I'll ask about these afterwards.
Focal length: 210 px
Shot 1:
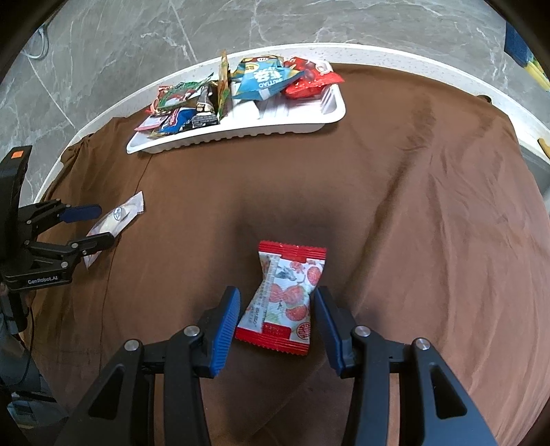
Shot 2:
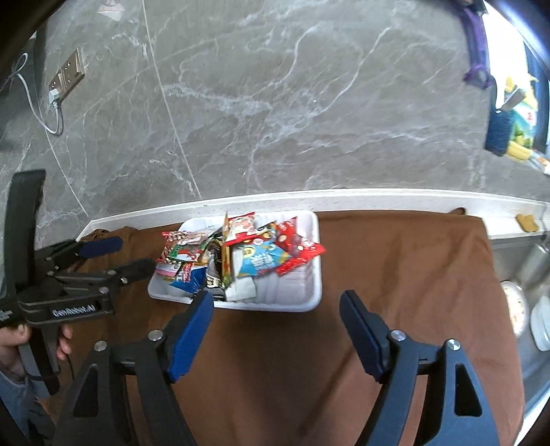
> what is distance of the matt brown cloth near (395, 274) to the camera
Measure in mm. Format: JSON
{"result_mm": 277}
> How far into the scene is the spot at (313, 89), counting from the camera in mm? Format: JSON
{"result_mm": 248}
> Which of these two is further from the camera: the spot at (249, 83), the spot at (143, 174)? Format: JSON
{"result": "spot at (143, 174)"}
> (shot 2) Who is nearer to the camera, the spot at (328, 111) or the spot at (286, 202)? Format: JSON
{"result": "spot at (328, 111)"}
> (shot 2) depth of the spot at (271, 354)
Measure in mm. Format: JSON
{"result_mm": 235}
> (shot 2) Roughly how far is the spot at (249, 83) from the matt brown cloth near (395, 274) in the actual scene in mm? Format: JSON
{"result_mm": 359}
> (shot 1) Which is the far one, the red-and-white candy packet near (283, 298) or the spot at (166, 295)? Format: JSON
{"result": "spot at (166, 295)"}
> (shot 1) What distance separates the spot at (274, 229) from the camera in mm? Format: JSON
{"result_mm": 156}
